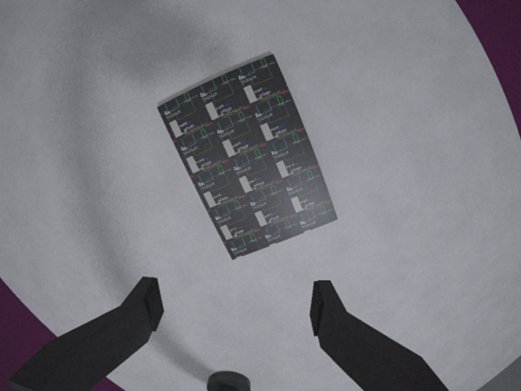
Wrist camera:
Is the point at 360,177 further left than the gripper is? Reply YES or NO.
NO
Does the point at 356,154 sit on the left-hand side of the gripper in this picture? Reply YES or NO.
NO
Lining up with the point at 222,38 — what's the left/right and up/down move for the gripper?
36 millimetres to the left, 169 millimetres up
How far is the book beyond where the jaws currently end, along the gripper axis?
around 255 millimetres
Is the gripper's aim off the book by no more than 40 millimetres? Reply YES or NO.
YES
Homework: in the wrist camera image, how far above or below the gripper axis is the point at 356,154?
21 millimetres up
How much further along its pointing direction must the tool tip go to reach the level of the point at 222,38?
around 269 millimetres
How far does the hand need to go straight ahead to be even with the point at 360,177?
around 269 millimetres
